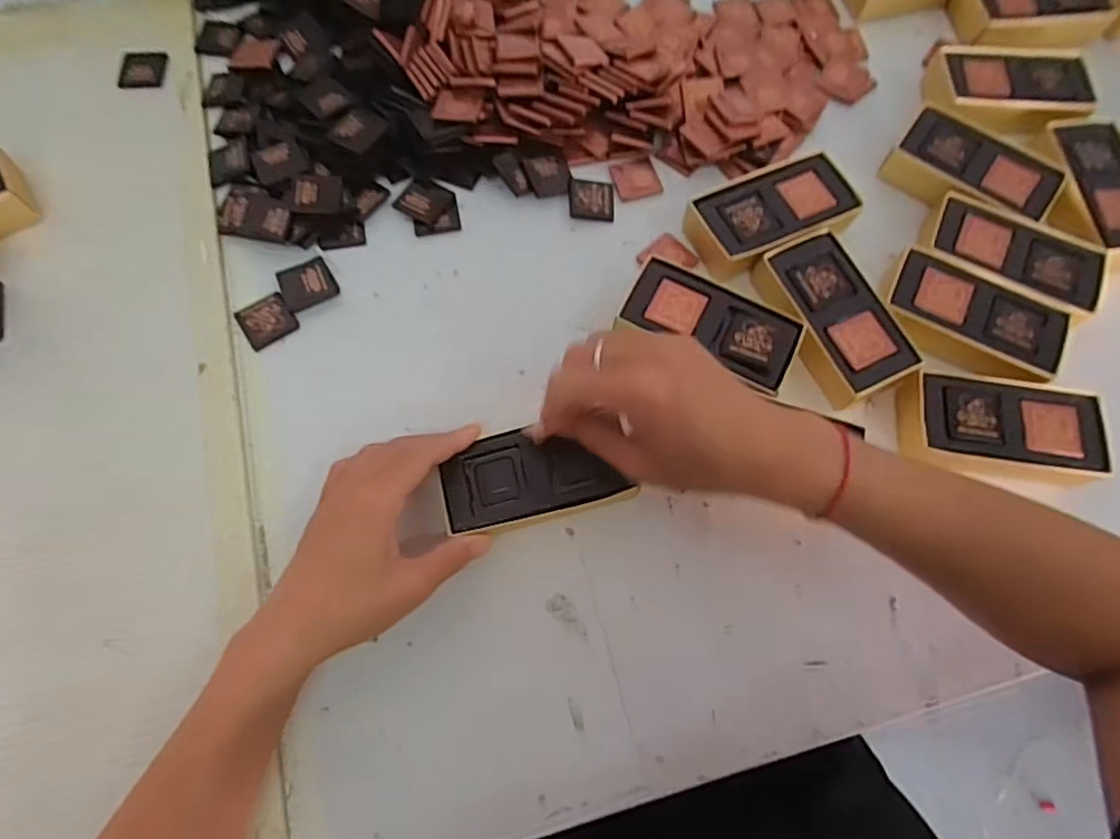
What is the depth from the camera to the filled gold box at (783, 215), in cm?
45.3
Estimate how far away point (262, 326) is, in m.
0.43
